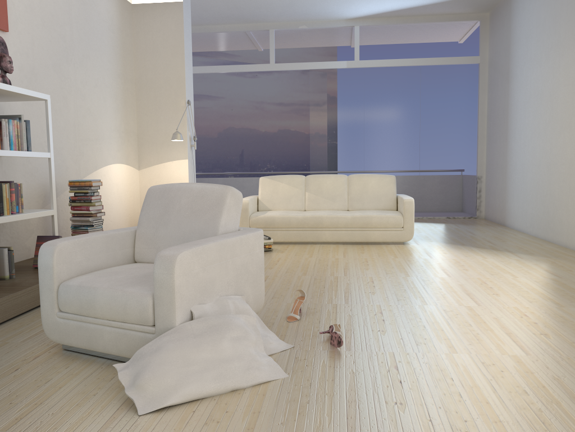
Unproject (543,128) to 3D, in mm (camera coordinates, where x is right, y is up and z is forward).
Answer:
(3252, 1108, 6317)

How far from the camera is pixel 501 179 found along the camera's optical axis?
26.2ft

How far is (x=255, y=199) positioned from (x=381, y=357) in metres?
4.43

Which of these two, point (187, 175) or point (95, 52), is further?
point (187, 175)

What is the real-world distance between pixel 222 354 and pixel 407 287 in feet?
6.95

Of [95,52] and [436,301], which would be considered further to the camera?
[95,52]

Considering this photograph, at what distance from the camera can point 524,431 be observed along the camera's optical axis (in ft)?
5.78

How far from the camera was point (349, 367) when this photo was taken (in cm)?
236

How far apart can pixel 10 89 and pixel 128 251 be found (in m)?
1.59

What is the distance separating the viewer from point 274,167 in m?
15.1

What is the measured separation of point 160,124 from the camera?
683 centimetres

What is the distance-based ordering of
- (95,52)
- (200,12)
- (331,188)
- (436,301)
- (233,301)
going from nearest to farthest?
1. (233,301)
2. (436,301)
3. (95,52)
4. (331,188)
5. (200,12)

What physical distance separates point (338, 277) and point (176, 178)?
3411mm

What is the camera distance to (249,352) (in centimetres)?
225

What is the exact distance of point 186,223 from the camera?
2.90 m

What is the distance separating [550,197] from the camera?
6.14 meters

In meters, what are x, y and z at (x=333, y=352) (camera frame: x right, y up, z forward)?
(0.24, -0.70, 2.55)

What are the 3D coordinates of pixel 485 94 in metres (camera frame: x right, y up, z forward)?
(3.49, 2.13, 8.78)

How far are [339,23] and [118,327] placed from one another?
7839 millimetres

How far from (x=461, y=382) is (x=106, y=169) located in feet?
16.4

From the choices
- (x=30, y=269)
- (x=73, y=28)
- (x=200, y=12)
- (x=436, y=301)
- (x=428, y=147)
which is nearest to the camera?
(x=436, y=301)

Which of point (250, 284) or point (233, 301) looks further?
point (250, 284)

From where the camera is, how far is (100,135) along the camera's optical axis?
583cm
